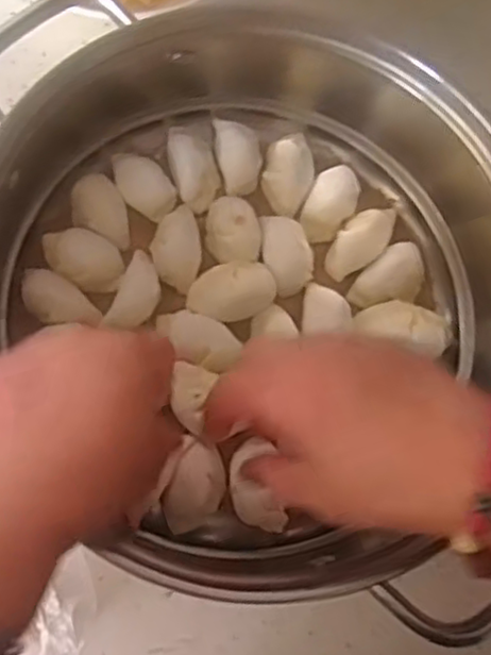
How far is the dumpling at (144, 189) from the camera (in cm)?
41.6
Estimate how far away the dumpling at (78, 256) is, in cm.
40.1
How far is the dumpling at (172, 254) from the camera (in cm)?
40.4
